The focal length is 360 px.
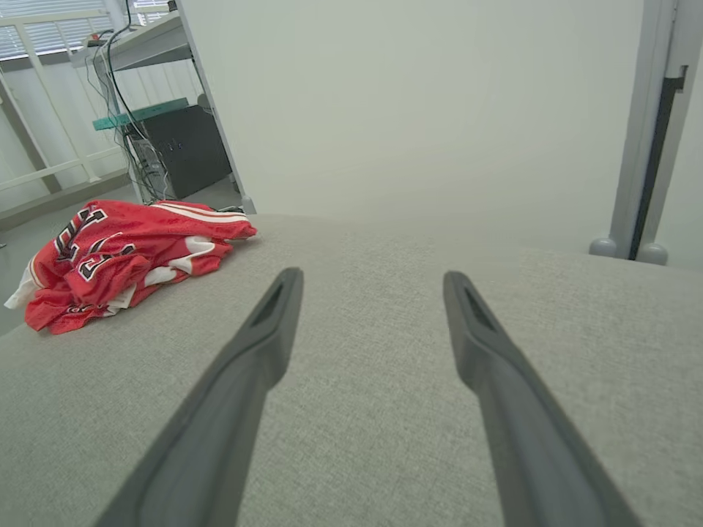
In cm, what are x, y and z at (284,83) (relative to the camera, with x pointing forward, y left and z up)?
(82.8, 15.4, 41.4)

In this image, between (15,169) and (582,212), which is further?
(15,169)

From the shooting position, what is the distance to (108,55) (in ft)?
4.317

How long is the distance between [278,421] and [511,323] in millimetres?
180

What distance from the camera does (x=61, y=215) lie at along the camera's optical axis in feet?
7.353

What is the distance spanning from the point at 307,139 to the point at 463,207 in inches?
16.37

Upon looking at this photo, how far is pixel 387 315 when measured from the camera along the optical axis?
30.2 centimetres

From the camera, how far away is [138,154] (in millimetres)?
1991

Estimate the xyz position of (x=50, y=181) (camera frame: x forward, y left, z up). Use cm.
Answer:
(235.4, 192.0, 52.3)

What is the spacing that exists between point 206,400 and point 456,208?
70.6cm

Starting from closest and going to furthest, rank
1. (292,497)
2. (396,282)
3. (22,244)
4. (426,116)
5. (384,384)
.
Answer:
1. (292,497)
2. (384,384)
3. (396,282)
4. (426,116)
5. (22,244)

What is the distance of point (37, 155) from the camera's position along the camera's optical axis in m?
2.261

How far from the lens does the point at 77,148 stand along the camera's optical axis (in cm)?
239.6

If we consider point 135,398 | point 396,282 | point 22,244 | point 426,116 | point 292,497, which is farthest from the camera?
point 22,244

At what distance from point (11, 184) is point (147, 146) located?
3.338 ft

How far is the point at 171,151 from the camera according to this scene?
1.957 m

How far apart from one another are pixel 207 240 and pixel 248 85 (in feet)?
2.041

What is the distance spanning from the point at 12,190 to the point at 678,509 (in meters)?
3.072

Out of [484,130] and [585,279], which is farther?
[484,130]

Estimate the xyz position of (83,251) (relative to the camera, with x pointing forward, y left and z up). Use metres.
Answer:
(0.378, 0.273, 0.013)

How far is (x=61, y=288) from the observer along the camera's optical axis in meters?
0.412

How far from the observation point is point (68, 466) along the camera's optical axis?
0.817 feet

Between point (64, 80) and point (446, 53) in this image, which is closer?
point (446, 53)
